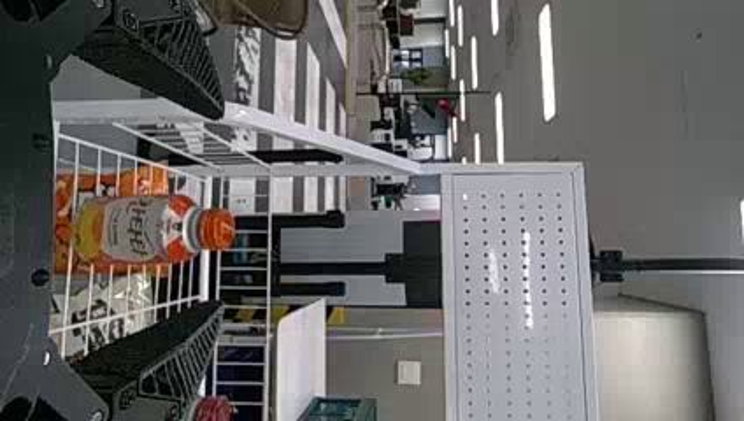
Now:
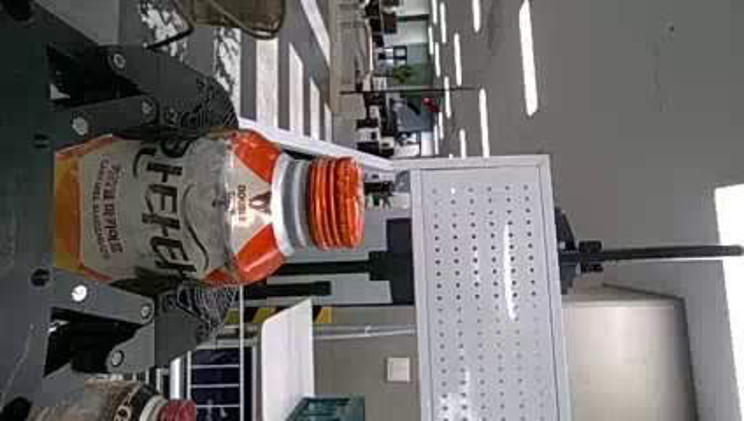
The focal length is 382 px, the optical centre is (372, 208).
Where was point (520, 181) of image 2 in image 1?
[553, 188]
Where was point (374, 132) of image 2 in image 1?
[388, 134]
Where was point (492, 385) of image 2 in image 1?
[519, 393]
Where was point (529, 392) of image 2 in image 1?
[557, 402]
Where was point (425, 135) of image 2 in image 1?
[439, 139]
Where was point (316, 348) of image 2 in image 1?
[329, 348]
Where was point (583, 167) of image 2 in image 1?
[601, 174]
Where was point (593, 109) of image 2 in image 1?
[614, 116]
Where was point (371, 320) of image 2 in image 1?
[384, 322]
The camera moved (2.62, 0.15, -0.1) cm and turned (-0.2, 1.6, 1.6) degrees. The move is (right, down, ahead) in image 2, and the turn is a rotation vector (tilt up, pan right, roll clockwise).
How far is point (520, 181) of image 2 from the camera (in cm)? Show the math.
Match in image 1: (553, 188)
Lens distortion: small
Corrected for the turn = (553, 188) rotated by (0.2, -1.6, -1.6) degrees = (540, 182)
Parallax in x = 540 - 520 = 20 px
Pixels from centre = 540 - 372 = 168 px
Depth = (focal length · move right - pixels from centre · move ahead) / parallax = (382 · 2.62 - 168 · (-0.1)) / 20 = (1000.84 - (-16.8)) / 20 = 1017.64 / 20 = 50.9 cm
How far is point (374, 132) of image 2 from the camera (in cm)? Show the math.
Match in image 1: (388, 134)
Lens distortion: small
Corrected for the turn = (388, 134) rotated by (0.2, -1.6, -1.6) degrees = (375, 132)
Parallax in x = 375 - 374 = 1 px, too small to triangulate
Depth ≈ 817.0 cm
